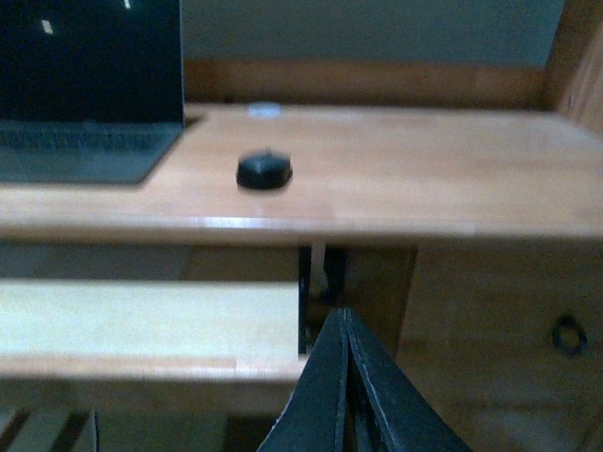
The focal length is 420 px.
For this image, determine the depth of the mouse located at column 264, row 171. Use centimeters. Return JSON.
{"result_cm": 46.7}
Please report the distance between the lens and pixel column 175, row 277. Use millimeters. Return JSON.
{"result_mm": 456}
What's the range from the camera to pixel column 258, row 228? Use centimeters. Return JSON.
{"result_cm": 41.2}
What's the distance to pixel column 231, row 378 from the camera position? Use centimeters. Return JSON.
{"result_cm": 32.3}
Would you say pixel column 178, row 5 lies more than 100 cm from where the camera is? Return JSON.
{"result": false}
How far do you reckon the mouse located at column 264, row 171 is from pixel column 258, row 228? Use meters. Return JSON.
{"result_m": 0.083}
